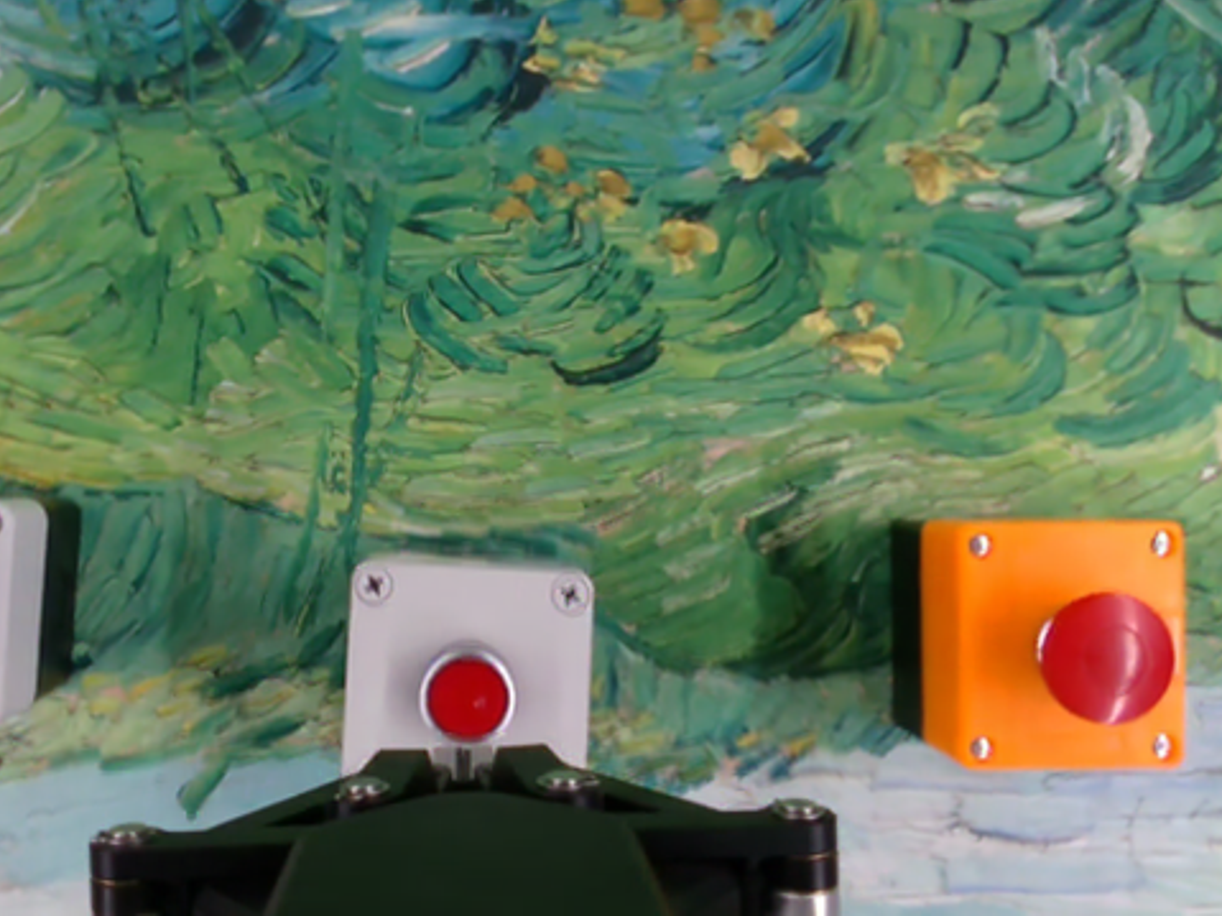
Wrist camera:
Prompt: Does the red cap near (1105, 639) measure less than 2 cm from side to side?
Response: no

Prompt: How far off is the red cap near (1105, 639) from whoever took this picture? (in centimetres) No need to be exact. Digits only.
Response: 35

